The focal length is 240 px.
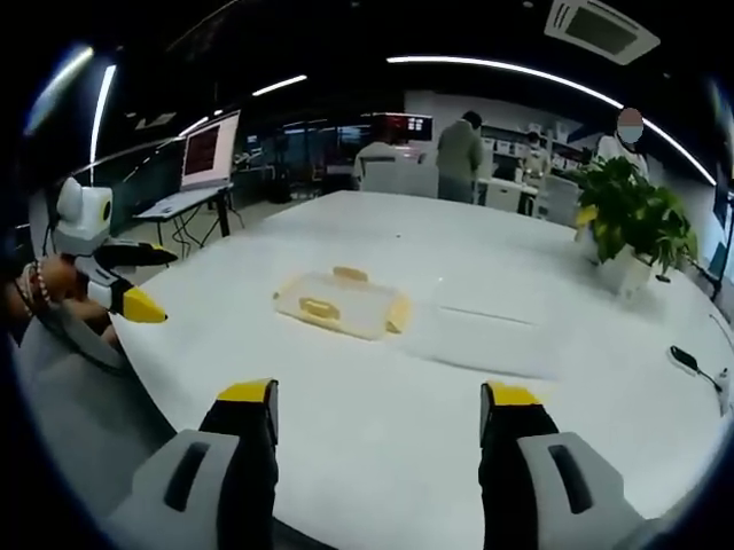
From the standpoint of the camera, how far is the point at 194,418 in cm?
16.7

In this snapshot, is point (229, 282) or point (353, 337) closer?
point (353, 337)

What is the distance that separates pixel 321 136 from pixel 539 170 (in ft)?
14.09

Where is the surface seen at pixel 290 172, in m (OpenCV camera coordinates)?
(-1.895, -2.352, 4.787)

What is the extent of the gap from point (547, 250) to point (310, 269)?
2.135 feet

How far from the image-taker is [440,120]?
438.0 centimetres

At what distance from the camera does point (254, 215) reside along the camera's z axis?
155.96 inches

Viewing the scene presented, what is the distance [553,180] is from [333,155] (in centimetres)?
413.0

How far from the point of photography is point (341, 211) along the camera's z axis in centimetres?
86.1

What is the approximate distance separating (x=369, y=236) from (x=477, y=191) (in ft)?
8.45

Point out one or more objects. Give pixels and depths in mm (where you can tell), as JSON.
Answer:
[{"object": "container", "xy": [341, 304]}, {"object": "desk", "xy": [379, 480], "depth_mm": 144}, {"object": "yellow latch", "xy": [318, 307], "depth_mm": 306}]

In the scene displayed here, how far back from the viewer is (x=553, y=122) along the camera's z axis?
3.54 m

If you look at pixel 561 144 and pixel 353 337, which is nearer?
pixel 353 337

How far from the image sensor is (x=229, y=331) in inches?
11.48

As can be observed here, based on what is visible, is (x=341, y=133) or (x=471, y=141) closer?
(x=471, y=141)

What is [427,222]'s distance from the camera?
740 mm

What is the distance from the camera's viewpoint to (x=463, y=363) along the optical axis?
257mm

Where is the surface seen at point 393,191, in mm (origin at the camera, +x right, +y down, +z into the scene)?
(113, -557, 1492)
